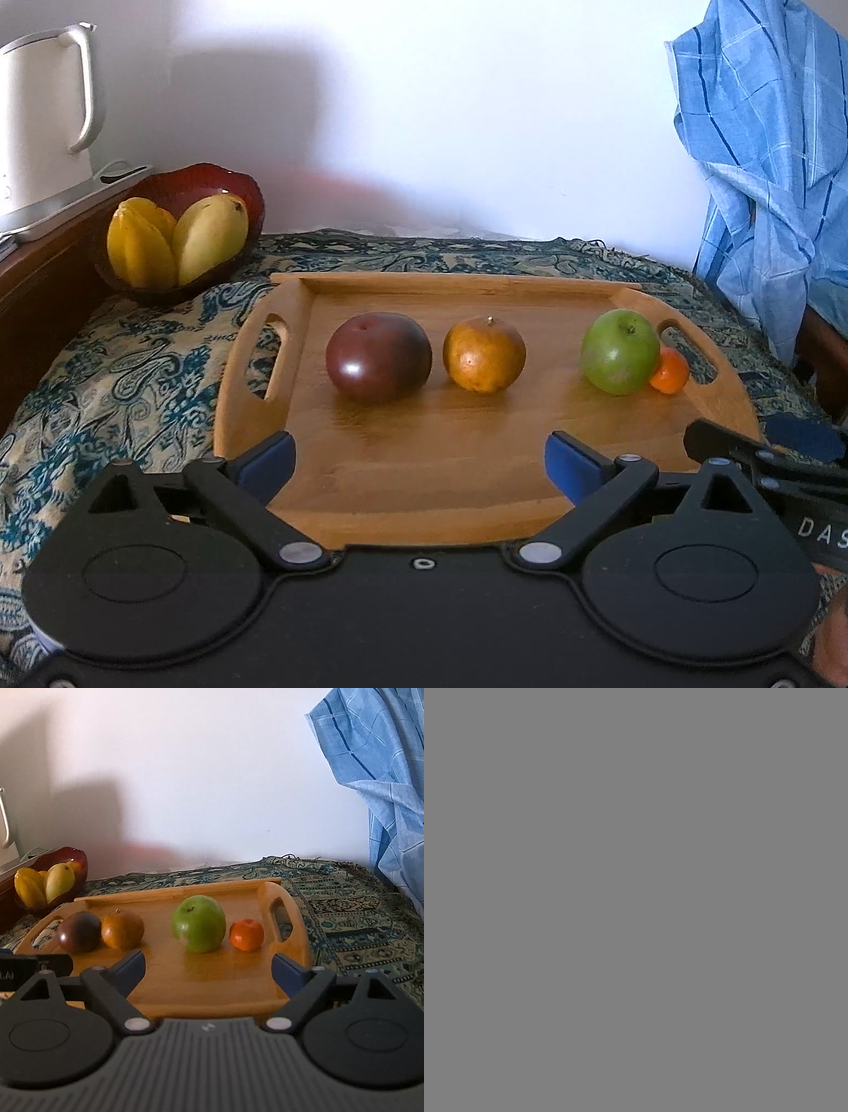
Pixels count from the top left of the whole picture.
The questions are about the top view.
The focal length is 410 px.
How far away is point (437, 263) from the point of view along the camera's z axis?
0.476m

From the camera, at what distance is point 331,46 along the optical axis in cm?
47.5

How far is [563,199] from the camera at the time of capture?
0.631 m

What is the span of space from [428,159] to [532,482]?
0.522m

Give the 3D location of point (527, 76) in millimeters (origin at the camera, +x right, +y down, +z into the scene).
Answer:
(160, -410, 514)

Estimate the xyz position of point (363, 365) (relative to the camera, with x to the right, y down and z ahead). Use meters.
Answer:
(-0.035, 0.013, 0.233)

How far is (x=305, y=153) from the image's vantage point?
0.565 metres

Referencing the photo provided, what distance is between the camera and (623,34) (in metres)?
0.457

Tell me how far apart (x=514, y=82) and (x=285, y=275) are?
1.497 ft

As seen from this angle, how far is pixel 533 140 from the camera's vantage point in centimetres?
57.4

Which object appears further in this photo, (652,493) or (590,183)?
(590,183)

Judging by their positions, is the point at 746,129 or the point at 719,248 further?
the point at 719,248

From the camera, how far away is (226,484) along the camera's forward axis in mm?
81

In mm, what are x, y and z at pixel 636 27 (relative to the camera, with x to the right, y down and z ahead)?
(348, -515, 445)

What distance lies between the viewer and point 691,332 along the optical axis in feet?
0.999

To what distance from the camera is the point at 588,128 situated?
0.561 m

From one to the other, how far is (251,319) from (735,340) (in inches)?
19.78

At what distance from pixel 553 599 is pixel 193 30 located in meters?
0.749

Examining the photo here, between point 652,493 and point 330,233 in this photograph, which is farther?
point 330,233

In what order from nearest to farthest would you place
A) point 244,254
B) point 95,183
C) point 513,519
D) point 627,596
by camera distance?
point 627,596
point 513,519
point 244,254
point 95,183

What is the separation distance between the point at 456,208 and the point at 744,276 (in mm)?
517

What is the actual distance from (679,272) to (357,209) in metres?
0.526

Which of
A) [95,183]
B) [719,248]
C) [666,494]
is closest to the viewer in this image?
[666,494]
